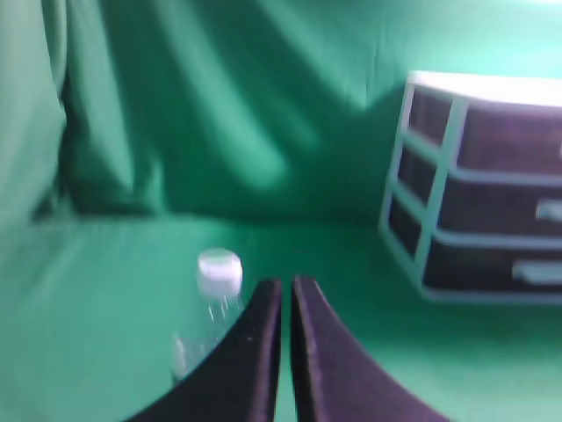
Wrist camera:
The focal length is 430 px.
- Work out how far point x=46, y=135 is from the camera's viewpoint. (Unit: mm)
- about 616 mm
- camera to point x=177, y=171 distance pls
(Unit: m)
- about 0.702 m
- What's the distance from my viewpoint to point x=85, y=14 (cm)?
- about 58.5 cm
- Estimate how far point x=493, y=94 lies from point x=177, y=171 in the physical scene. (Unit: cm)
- about 46.8 cm
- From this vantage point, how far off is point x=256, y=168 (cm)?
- about 70.7 cm
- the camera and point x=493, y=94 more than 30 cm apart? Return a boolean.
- true
